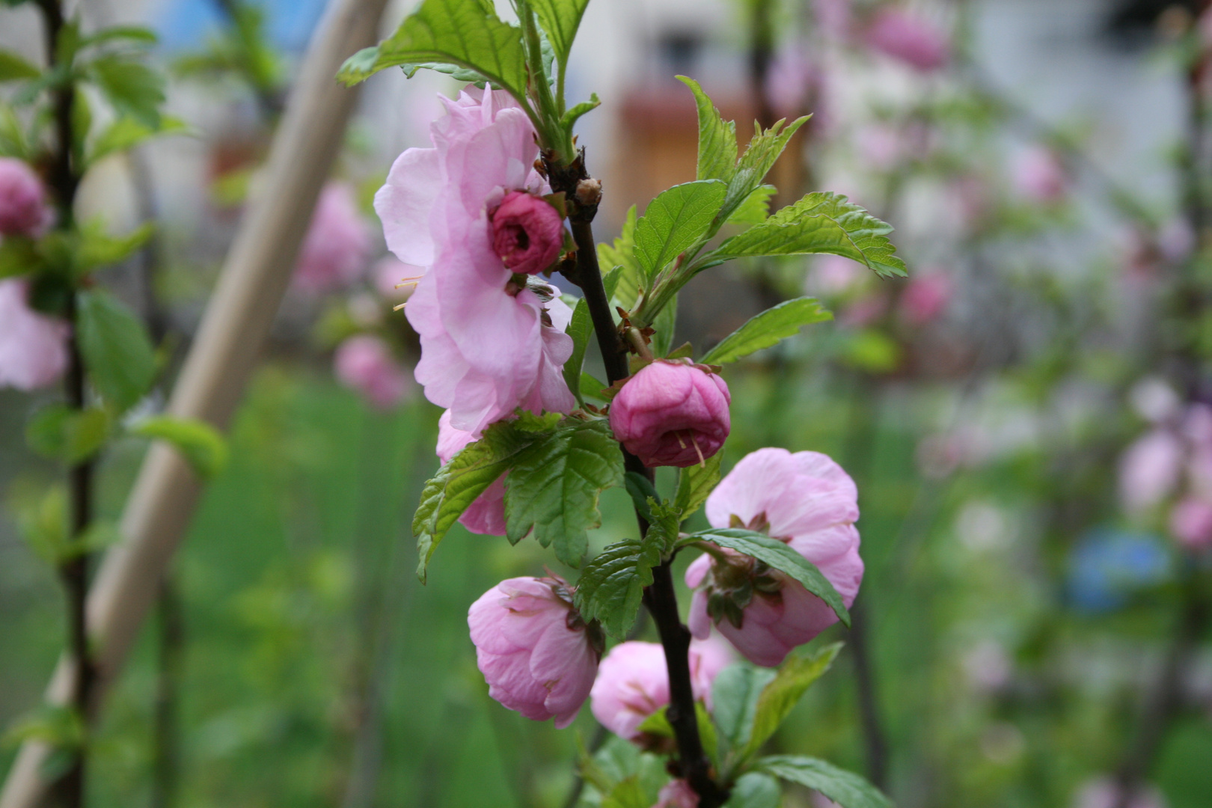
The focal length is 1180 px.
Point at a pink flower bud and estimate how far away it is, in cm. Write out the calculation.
Location: (535, 649)
Endpoints: (500, 582), (571, 722)
Apparent size = √((571 − 500)² + (722 − 582)²) = 157 px
Physical size ≈ 2.0 cm
Distance = focal length × physical size ÷ apparent size = 1180 × 2.0 ÷ 157 = 15.0 cm
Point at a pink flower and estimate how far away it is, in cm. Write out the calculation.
Location: (467, 270)
Endpoints: (450, 101), (498, 418)
Apparent size = √((498 − 450)² + (418 − 101)²) = 321 px
Physical size ≈ 3.8 cm
Distance = focal length × physical size ÷ apparent size = 1180 × 3.8 ÷ 321 = 14.0 cm
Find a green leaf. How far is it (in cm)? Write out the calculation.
Location: (819, 235)
Endpoints: (720, 245), (895, 248)
Apparent size = √((895 − 720)² + (248 − 245)²) = 175 px
Physical size ≈ 2.2 cm
Distance = focal length × physical size ÷ apparent size = 1180 × 2.2 ÷ 175 = 14.8 cm
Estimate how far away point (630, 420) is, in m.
0.137
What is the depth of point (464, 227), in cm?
13.7
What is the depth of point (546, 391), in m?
0.144
